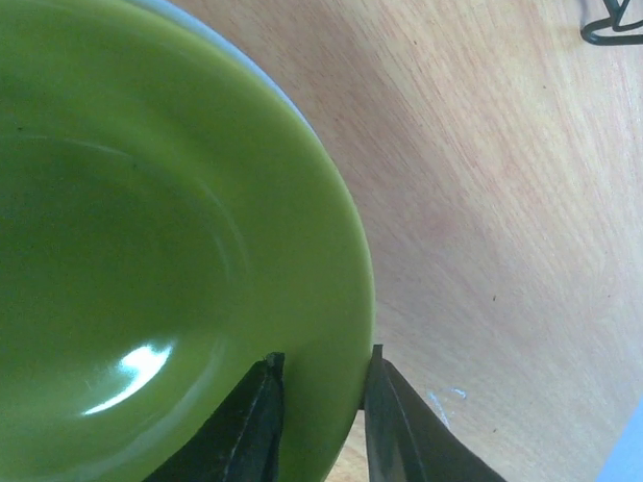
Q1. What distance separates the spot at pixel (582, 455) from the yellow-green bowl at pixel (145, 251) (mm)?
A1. 478mm

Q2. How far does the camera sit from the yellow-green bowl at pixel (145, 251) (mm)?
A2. 112mm

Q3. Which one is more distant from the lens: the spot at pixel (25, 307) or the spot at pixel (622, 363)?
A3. The spot at pixel (622, 363)

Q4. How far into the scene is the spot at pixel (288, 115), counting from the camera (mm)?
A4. 67mm

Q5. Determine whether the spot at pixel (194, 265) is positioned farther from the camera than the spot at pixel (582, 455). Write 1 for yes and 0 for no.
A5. 0

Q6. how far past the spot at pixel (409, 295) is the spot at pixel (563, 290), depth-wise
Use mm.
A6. 90mm

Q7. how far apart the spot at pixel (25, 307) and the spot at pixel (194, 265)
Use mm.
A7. 42mm

